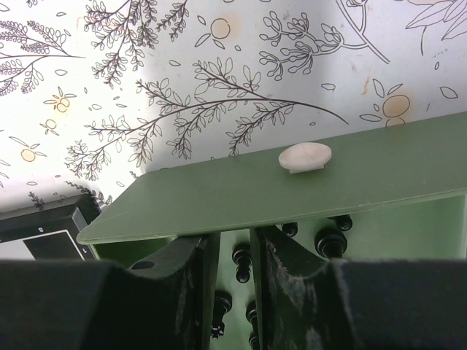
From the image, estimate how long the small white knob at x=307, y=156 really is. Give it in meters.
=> 0.021
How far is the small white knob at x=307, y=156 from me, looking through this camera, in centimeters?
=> 11.1
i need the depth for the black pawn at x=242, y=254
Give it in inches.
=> 6.9
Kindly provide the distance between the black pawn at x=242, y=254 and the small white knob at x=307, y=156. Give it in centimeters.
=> 8.9
